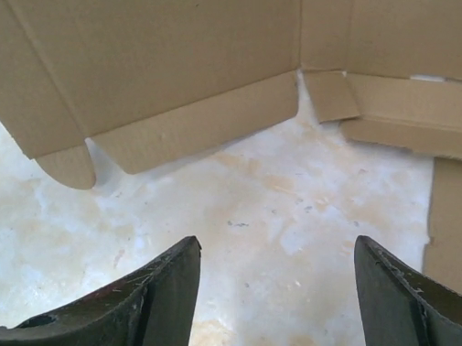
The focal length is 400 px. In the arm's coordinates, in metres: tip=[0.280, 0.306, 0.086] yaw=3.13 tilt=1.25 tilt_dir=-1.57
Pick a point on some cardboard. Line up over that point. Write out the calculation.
Cardboard: pixel (117, 58)
Spot straight below the gripper: (284, 277)
Error right in the picture ≈ -0.078 m
Error up in the picture ≈ 0.092 m
Picture right, in the arm's axes = (cos(yaw), sin(yaw)) = (cos(3.13), sin(3.13)) = (-1.000, 0.012)
Picture up, in the arm's axes = (-sin(yaw), cos(yaw)) = (-0.012, -1.000)
Move = error right × picture right + error up × picture up = -0.078 × (-1.000, 0.012) + 0.092 × (-0.012, -1.000) = (0.077, -0.093) m
Target = tip + move = (0.280, 0.306) + (0.077, -0.093) = (0.357, 0.213) m
Distance to move = √(0.077² + (-0.093)²) = 0.121 m
Lined up to begin with (within 0.02 m)? 0.121 ≥ 0.02, so no
